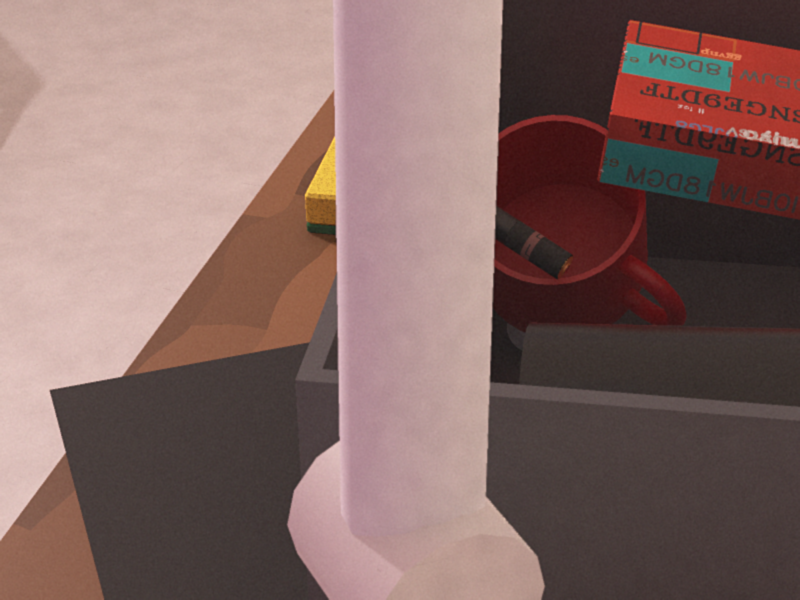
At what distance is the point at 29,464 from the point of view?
225.2cm

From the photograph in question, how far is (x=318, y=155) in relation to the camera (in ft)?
4.059

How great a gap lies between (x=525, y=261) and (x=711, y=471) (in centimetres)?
32.9

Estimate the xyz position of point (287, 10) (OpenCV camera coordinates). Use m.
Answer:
(-0.200, -0.515, 3.382)

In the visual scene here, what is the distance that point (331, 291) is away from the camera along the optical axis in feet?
2.517

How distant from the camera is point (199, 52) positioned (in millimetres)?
3237

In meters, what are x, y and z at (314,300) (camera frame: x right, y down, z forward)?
(-0.049, 0.000, 1.086)

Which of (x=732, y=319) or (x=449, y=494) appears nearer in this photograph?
(x=449, y=494)

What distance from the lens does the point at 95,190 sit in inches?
111.28

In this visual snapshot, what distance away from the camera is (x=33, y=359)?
2.443 m

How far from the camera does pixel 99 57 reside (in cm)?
322.9

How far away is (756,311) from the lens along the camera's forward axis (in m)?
1.058

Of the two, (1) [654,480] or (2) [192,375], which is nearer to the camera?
(1) [654,480]

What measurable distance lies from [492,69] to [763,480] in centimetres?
23.6

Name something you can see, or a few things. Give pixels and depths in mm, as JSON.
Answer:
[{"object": "mug", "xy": [579, 223], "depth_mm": 1021}]

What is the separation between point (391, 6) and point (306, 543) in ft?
0.686

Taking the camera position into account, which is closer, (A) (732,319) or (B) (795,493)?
(B) (795,493)

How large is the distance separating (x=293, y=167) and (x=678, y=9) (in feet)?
0.995
